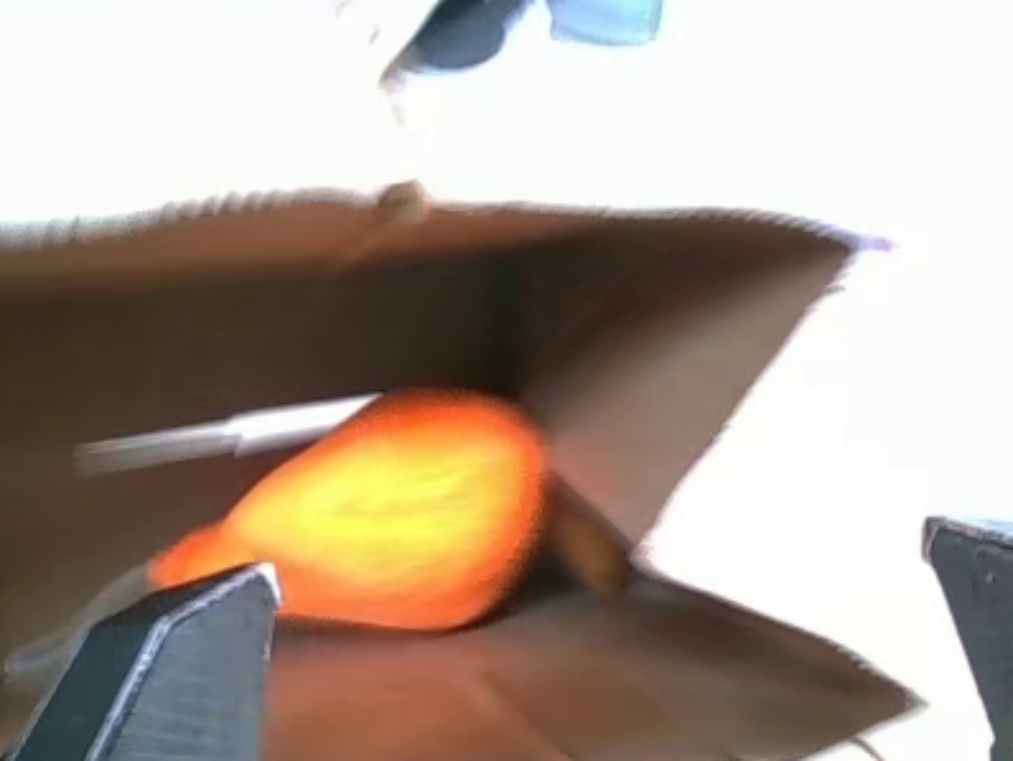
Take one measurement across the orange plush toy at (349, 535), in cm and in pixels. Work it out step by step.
Real size ≈ 4.4 cm
Opposite edges: (346, 625), (354, 417)
Size in pixels = √((354 − 346)² + (625 − 417)²) = 208 px
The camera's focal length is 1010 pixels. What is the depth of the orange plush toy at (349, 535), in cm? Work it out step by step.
Depth = focal length × real size ÷ size in pixels = 1010 × 4.4 ÷ 208 = 21.4 cm
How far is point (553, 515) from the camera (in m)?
0.218
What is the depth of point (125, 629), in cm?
8.0
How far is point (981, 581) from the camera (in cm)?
9.3
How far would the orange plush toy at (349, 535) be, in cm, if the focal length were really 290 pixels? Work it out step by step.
Depth = focal length × real size ÷ size in pixels = 290 × 4.4 ÷ 208 = 6.1 cm
